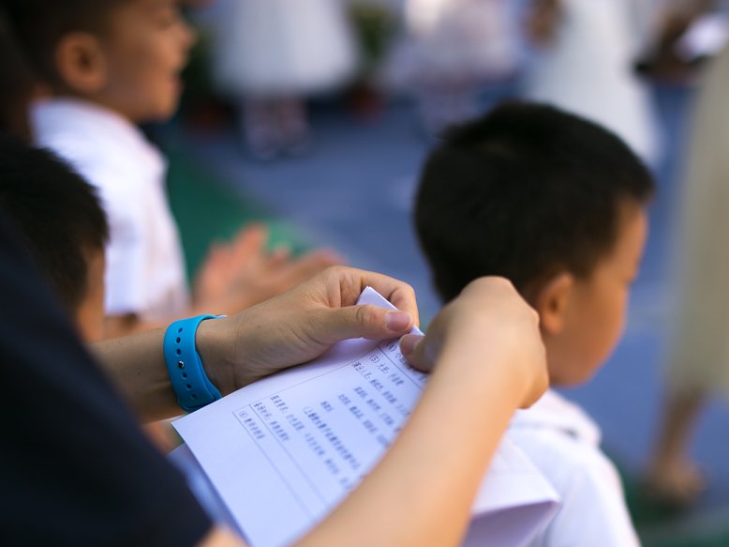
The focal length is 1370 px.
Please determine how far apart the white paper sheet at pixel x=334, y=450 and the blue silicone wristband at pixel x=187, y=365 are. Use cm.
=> Approximately 19.7 centimeters.
